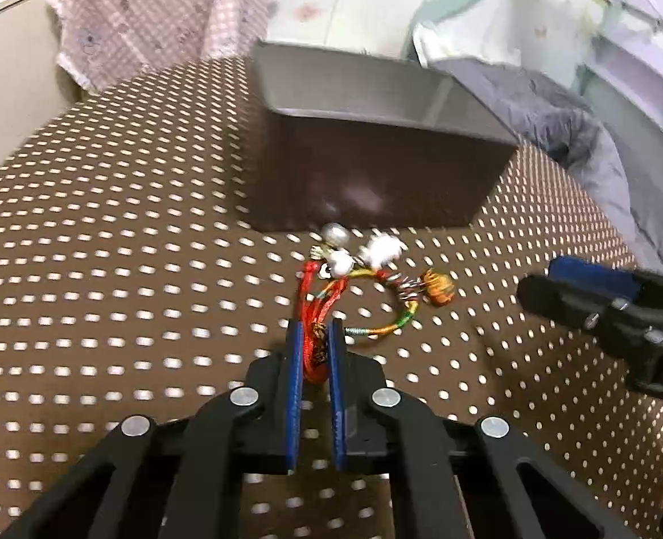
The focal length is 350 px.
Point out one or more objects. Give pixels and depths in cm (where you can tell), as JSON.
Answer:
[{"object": "orange charm", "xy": [437, 288], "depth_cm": 17.0}, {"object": "dotted tablecloth", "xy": [86, 289], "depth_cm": 12.6}, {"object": "dark open box", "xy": [370, 164], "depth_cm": 15.3}, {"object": "multicoloured woven bracelet", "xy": [384, 326]}]

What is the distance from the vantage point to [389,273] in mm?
173

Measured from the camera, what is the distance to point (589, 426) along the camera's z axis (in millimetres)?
143

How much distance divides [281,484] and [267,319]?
2.64 inches

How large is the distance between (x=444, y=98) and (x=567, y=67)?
6.880ft

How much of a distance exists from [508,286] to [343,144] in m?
0.129

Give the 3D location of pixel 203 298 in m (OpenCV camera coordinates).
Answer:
(-0.053, 0.013, 0.141)

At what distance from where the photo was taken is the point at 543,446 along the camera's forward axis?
132 mm

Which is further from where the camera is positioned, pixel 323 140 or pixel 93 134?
pixel 93 134

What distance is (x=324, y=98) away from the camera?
137mm

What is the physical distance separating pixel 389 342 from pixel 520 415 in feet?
0.249

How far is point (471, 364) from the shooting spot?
15.3 cm

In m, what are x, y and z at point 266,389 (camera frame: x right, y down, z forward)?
(-0.015, 0.029, 0.082)

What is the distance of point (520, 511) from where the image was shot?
0.042 metres

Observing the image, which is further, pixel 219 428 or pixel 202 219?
pixel 202 219

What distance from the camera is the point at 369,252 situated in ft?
0.577

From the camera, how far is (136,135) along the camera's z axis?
0.196 metres

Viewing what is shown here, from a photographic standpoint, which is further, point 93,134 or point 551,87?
point 551,87
